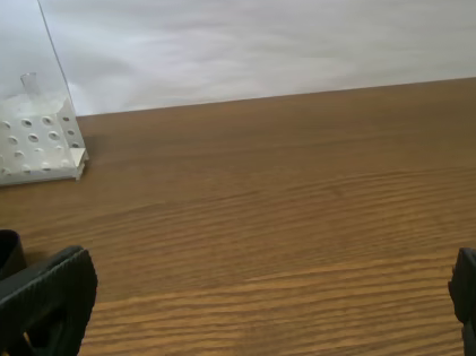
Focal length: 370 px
lateral correction for the white perforated plastic rack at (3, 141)	left
the white perforated plastic rack approach depth from the gripper tips (inches)	10.5
